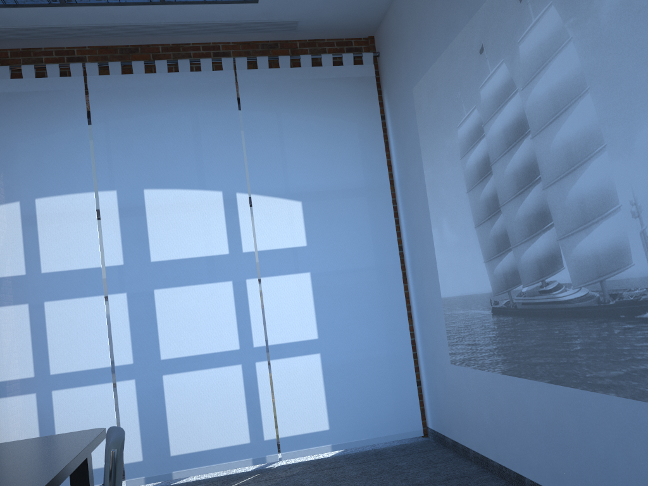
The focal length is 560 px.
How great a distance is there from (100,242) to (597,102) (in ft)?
14.8

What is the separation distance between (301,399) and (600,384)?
2.87 m

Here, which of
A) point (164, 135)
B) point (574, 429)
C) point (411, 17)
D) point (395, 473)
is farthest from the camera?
point (164, 135)

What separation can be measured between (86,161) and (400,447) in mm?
3811

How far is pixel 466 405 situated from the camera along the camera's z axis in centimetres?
443

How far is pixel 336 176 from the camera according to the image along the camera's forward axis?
538 cm

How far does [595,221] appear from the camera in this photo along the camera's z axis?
2.72 metres

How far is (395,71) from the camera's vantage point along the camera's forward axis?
5.19 meters

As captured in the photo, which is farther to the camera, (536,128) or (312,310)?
(312,310)

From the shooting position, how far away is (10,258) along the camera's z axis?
4780 millimetres

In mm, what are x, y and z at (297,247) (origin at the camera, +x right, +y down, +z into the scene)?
(-245, -171, 5241)

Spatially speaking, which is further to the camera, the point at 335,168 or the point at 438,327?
the point at 335,168

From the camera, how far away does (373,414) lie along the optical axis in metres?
5.22

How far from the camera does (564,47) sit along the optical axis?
9.21 feet

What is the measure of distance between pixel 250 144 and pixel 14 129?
6.70ft

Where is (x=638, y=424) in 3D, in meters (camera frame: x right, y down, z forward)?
(1.45, 0.73, 2.58)

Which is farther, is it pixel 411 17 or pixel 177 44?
pixel 177 44

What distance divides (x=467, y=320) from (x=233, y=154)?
8.54 ft

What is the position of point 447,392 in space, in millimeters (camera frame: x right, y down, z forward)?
(1054, 1085, 4778)

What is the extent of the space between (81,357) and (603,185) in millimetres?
4192

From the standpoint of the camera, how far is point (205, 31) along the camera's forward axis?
5.16 meters

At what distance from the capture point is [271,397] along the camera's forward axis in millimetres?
5613

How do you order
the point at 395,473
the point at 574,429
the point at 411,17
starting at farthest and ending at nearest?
the point at 411,17
the point at 395,473
the point at 574,429
